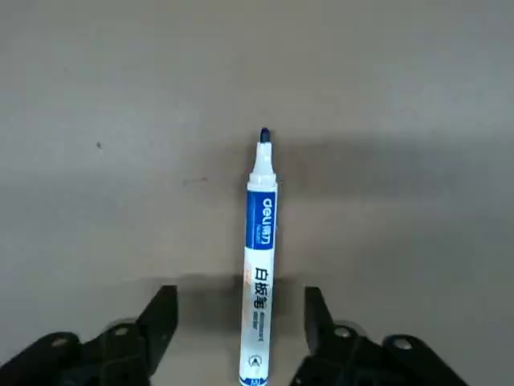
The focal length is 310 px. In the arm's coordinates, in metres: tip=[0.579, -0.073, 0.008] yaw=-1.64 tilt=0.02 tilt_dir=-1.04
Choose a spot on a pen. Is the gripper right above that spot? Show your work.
Pen: at (259, 265)
Going straight down, the gripper lands at: (241, 298)
Error right in the picture ≈ 0.008 m
Error up in the picture ≈ 0.019 m
Picture right, in the arm's axes = (cos(yaw), sin(yaw)) = (cos(-1.64), sin(-1.64)) = (-0.069, -0.998)
Picture up, in the arm's axes = (-sin(yaw), cos(yaw)) = (0.998, -0.069)
Move = error right * picture right + error up * picture up = 0.008 * (-0.069, -0.998) + 0.019 * (0.998, -0.069) = (0.018, -0.009) m
New position = tip + move = (0.579, -0.073) + (0.018, -0.009) = (0.597, -0.082) m
Length of the move = sqrt(0.018^2 + (-0.009)^2) = 0.02012 m
Lined up (within 0.02 m)? 0.02012 >= 0.02, so no
